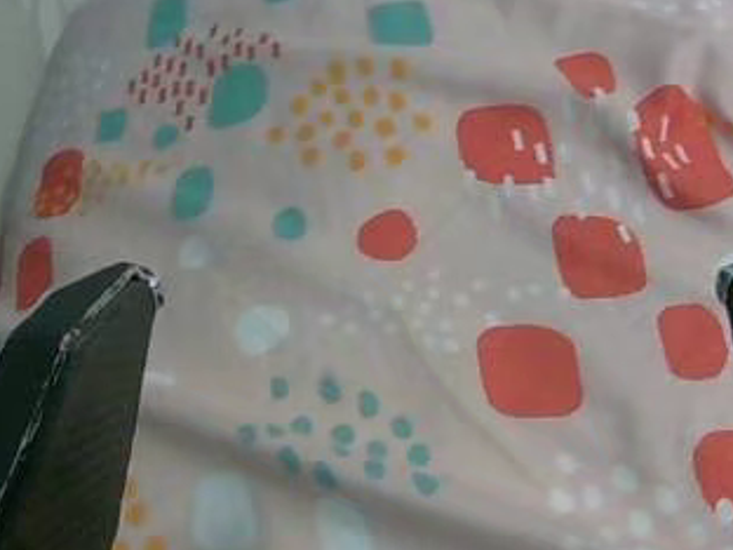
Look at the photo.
- I need to know: is point (x=196, y=15) over 300 millimetres from the camera? Write 1 for yes and 0 for no.
- 1
- I need to know: is point (x=102, y=55) over 900 millimetres from the camera? Write 1 for yes and 0 for no.
- 0
- I need to know: is point (x=588, y=252) over 100 millimetres from the camera? Write 1 for yes and 0 for no.
- 1
- I need to know: is point (x=259, y=50) over 270 millimetres from the camera? Write 1 for yes and 0 for no.
- 1
- I need to know: is point (x=245, y=370) over 100 millimetres from the camera? Write 1 for yes and 0 for no.
- 1
- I need to know: is point (x=95, y=403) over 50 millimetres from the camera? Write 1 for yes and 0 for no.
- 1
